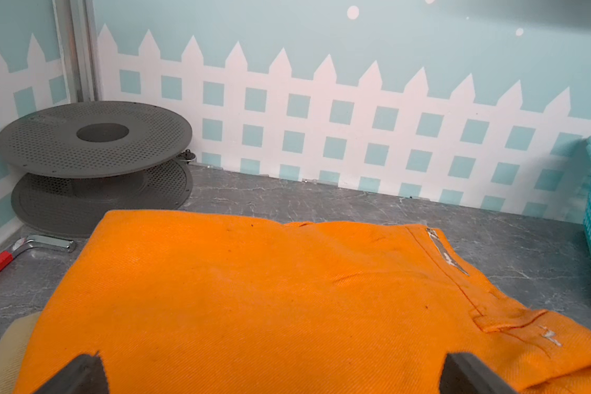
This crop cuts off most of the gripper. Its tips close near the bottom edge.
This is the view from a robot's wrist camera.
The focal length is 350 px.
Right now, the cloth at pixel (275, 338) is 13 centimeters from the gripper tips.
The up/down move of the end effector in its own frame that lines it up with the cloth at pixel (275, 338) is 9 centimeters down.
